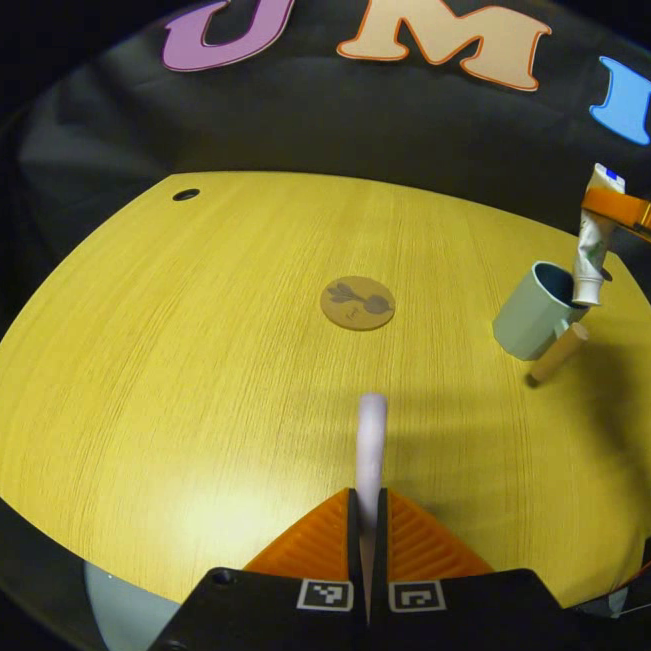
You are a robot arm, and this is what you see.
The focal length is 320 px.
[INFO] required jaw opening for the coaster at pixel <356, 301>: 85 millimeters
[INFO] the coaster at pixel <356, 301> camera distance: 358 millimeters
[INFO] closer one (the pale green cup at pixel <538, 313>, the white toothpaste tube at pixel <596, 226>): The white toothpaste tube
